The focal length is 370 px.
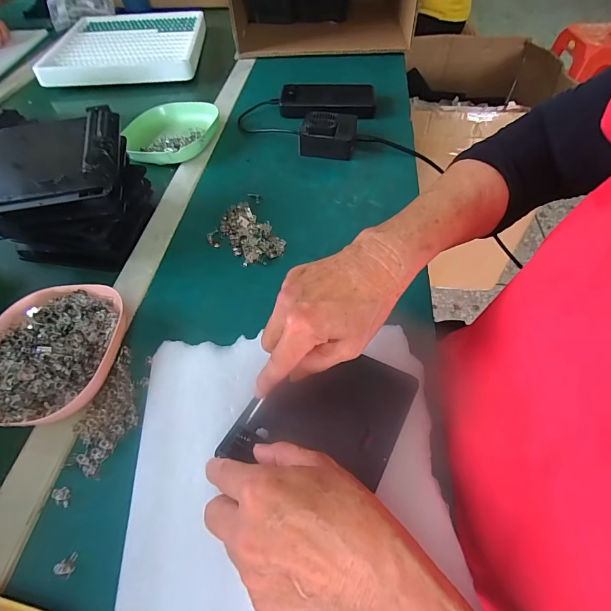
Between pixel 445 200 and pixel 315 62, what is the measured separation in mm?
623

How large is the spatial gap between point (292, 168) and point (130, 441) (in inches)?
15.40

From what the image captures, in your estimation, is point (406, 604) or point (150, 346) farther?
point (150, 346)

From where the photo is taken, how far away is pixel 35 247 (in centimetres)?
40.7

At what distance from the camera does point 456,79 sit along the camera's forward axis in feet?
3.90

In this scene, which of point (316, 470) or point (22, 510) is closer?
point (316, 470)

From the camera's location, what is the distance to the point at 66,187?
0.36m

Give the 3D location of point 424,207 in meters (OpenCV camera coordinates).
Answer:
(0.091, -0.076, 0.279)

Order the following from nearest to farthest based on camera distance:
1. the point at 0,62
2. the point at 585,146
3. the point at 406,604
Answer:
the point at 406,604
the point at 585,146
the point at 0,62

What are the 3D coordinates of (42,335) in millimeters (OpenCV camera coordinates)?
(-239, 26, 332)

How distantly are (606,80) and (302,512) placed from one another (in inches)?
14.34

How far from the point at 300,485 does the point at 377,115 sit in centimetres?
56.6

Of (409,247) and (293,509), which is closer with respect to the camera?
(293,509)

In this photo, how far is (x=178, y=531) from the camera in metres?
0.26

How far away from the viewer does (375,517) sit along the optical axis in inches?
8.05

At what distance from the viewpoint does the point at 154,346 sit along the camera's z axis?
13.62 inches

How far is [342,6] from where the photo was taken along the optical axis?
0.86 m

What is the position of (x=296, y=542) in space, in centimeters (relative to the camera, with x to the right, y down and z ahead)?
(-0.5, 12.3, 19.9)

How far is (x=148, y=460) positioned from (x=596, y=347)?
0.998 feet

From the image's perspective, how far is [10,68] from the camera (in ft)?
2.26

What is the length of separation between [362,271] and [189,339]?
185mm

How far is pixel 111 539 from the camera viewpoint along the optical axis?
0.884ft

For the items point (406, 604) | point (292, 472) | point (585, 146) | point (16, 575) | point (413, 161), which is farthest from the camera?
point (413, 161)
